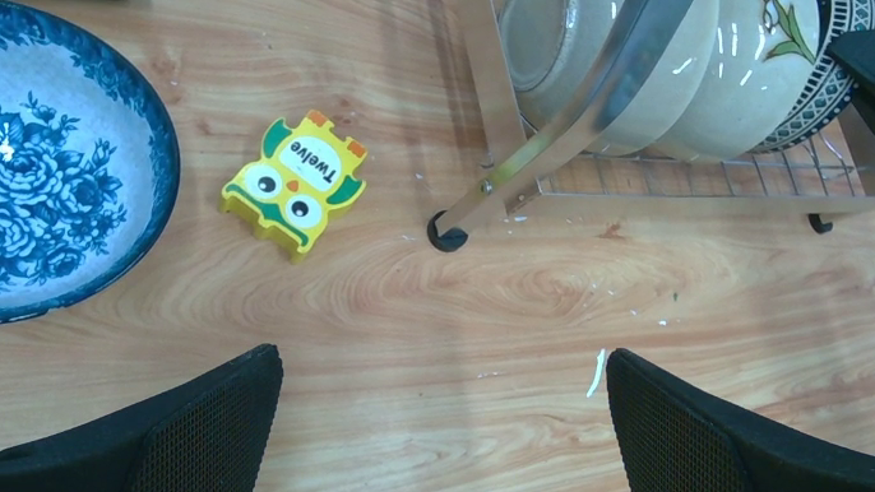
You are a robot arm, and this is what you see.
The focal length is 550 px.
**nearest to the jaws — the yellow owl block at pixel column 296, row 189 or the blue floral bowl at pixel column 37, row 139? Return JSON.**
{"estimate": "yellow owl block"}

